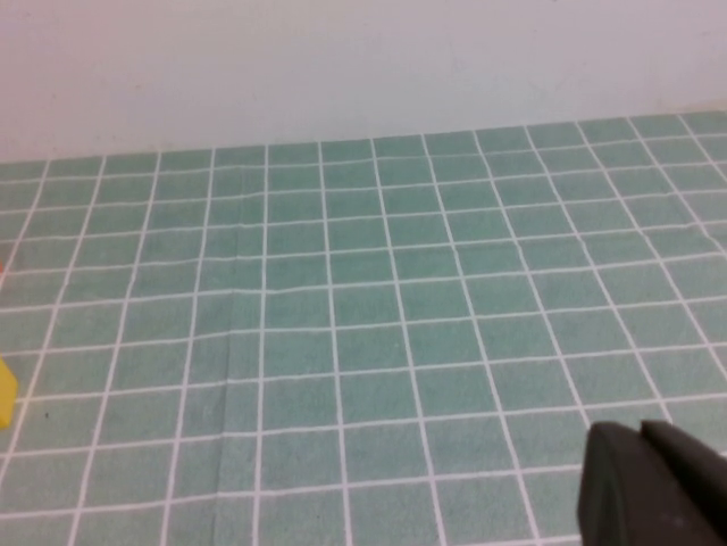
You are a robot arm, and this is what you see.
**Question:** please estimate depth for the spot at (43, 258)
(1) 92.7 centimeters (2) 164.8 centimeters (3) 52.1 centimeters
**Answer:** (3)

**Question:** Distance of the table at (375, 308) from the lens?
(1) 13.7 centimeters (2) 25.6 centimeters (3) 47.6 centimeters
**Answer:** (3)

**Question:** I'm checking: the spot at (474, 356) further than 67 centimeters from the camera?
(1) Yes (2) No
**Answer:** (2)

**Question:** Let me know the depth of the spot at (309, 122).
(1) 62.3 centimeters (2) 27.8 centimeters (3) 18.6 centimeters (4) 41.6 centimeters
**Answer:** (1)

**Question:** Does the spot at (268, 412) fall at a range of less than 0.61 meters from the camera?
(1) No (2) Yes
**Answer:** (2)

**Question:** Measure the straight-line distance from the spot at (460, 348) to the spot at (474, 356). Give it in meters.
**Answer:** 0.011 meters

